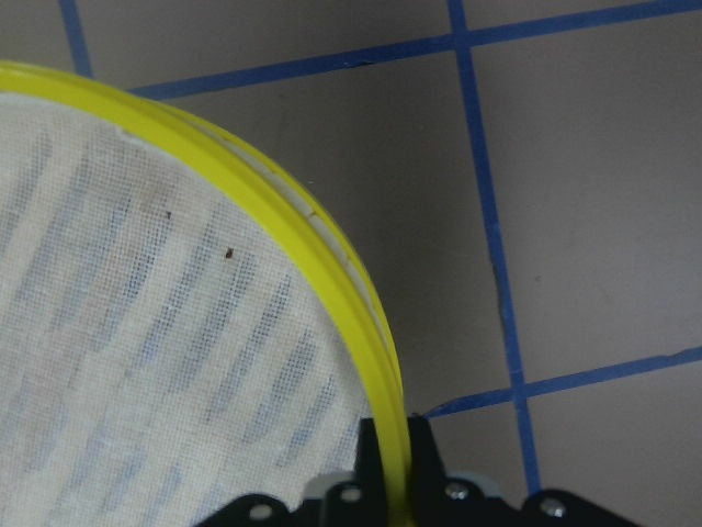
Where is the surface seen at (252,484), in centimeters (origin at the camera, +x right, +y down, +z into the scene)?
(-3.3, 7.1, 16.1)

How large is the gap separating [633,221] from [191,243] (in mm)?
306

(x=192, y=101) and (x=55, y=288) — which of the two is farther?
(x=192, y=101)

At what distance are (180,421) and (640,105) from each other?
13.30 inches

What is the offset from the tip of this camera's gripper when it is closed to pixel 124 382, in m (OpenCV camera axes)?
(-0.085, -0.021, 0.002)

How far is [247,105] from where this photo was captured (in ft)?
1.048

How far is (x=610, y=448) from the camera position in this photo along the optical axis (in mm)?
361

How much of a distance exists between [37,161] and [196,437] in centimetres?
9.6

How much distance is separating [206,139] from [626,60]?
32.1cm

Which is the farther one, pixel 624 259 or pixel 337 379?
pixel 624 259

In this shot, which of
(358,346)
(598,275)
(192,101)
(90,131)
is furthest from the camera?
(598,275)

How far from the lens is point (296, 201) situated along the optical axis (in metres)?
0.126

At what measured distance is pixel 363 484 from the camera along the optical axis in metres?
0.116

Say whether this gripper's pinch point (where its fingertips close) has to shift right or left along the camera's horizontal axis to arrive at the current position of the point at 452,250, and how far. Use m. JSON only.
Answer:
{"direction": "right", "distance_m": 0.052}

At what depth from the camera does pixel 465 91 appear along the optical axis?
32.7 centimetres

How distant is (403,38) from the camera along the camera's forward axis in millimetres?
321

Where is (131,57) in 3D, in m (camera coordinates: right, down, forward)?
(-0.139, -0.125, 0.311)

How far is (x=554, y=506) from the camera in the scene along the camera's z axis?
0.339 feet

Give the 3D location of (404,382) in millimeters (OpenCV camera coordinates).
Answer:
(32, 83, 344)

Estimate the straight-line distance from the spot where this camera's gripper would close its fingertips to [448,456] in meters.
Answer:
0.214

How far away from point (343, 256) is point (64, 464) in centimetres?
12.0

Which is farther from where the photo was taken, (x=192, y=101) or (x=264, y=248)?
(x=192, y=101)

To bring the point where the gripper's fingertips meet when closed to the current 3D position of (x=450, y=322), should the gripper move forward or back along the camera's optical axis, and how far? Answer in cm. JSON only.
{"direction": "forward", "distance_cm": 18.2}

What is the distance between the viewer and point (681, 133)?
0.341 m

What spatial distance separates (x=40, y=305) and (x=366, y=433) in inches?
4.26

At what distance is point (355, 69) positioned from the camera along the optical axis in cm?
32.2

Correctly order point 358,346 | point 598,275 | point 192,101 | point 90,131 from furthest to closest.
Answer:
point 598,275 > point 192,101 > point 90,131 > point 358,346
